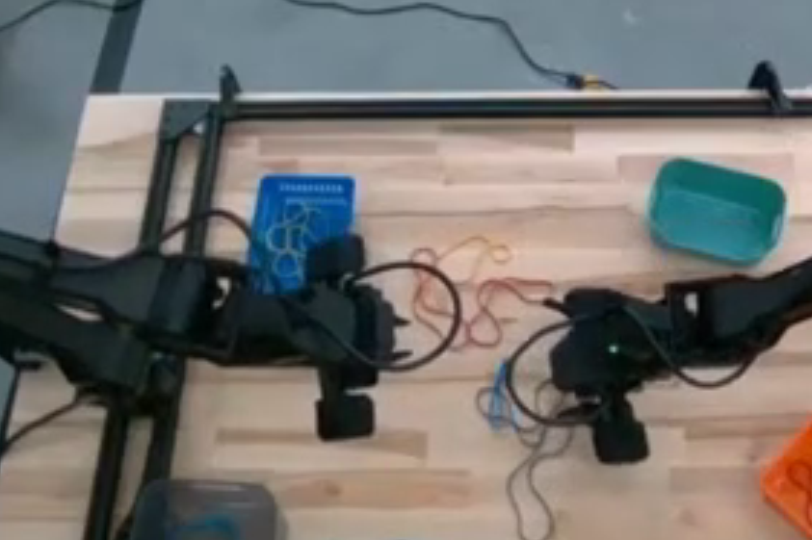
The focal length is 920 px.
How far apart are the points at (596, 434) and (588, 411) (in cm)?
3.2
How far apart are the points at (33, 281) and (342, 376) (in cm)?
27.1
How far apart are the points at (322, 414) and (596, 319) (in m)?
0.27
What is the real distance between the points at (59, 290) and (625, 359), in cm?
50.6
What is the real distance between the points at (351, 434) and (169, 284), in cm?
21.0
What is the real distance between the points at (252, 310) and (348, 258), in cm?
14.4
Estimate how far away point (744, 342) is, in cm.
81.6
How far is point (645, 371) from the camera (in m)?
0.90
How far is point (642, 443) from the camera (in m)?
0.93
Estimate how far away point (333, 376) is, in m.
0.84
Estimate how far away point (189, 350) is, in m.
0.71
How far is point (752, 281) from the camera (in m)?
0.81
